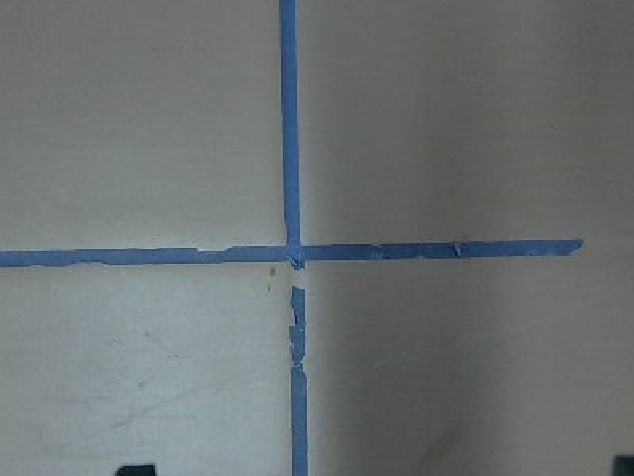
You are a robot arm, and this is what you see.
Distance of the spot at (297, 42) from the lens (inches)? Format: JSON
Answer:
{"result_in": 18.4}
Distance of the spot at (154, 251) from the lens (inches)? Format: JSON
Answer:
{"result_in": 18.8}
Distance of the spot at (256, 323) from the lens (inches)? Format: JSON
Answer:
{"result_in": 19.0}
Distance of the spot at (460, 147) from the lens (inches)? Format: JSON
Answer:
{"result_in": 18.6}
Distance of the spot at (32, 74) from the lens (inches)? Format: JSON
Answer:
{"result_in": 18.5}
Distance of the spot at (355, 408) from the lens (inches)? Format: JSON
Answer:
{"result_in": 19.1}
